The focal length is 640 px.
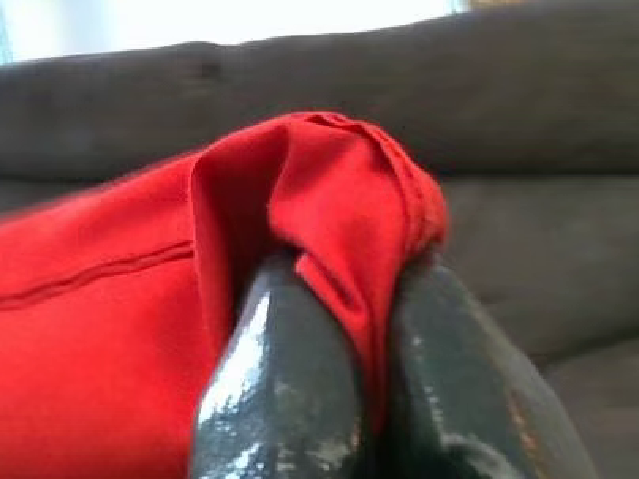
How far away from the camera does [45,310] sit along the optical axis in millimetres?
94

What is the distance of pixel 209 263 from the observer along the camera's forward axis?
0.084 meters

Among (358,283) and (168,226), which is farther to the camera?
(168,226)

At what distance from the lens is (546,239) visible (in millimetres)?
807

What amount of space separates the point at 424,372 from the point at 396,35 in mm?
825

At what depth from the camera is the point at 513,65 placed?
31.16 inches

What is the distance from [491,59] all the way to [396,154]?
76.5 centimetres

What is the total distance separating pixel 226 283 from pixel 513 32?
0.788 metres

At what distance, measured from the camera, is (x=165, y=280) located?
3.74 inches

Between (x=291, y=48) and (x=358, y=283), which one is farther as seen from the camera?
(x=291, y=48)

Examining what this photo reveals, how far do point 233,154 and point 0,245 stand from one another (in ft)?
0.162

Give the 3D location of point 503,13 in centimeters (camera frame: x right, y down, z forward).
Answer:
(21.7, -26.9, 80.7)

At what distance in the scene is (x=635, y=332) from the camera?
0.789m

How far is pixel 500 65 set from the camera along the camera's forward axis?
79.4 cm

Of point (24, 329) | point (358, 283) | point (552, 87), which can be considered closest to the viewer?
point (358, 283)

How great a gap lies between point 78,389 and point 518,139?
78.7 cm

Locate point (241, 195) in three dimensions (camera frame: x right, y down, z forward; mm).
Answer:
(-11, -6, 86)

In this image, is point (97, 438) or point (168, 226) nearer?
point (97, 438)

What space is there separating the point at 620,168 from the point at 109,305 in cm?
81.0

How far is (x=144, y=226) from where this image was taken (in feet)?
0.334

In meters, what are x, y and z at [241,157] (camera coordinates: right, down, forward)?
(-0.011, -0.011, 0.085)

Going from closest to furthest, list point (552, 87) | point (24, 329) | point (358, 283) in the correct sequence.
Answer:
point (358, 283) < point (24, 329) < point (552, 87)

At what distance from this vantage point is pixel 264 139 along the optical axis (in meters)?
0.085
